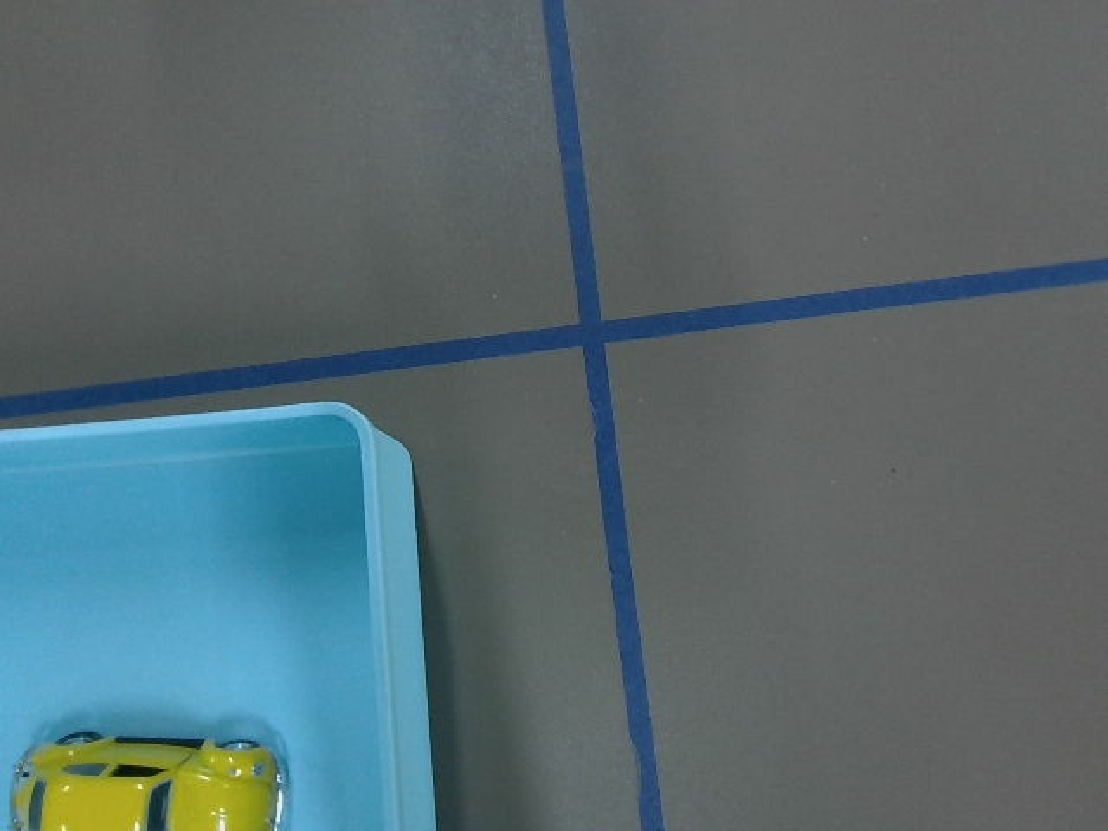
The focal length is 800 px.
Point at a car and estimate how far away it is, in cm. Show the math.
Location: (148, 781)
Opposite edges: (18, 782), (283, 782)
Span in pixels = 283 − 18 = 265 px
Real span ≈ 10.8 cm
Depth = focal length × real span / span in pixels = 800 × 10.8 / 265 = 32.6 cm
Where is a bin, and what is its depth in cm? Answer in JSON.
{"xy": [395, 570], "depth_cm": 29.4}
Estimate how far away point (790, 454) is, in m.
0.37
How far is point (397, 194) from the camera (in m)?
0.38
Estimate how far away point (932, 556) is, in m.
0.36
